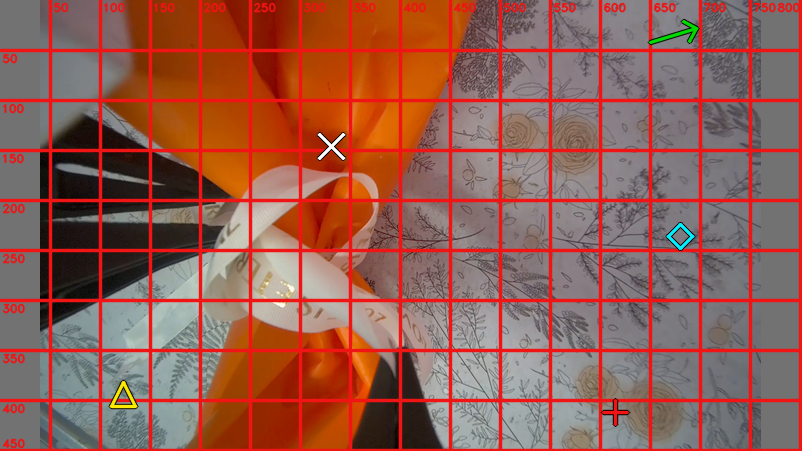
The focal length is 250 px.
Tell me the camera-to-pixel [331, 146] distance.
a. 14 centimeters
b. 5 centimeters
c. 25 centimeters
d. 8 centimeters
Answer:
a.
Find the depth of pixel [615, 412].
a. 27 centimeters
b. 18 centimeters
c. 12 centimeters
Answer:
b.
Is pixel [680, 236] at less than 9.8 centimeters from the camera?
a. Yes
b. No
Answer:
b.
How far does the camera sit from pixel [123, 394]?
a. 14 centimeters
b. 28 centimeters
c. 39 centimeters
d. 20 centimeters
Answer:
d.
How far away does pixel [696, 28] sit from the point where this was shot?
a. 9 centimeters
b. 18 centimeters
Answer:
b.
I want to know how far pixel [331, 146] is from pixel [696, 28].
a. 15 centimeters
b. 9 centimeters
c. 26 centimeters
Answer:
c.
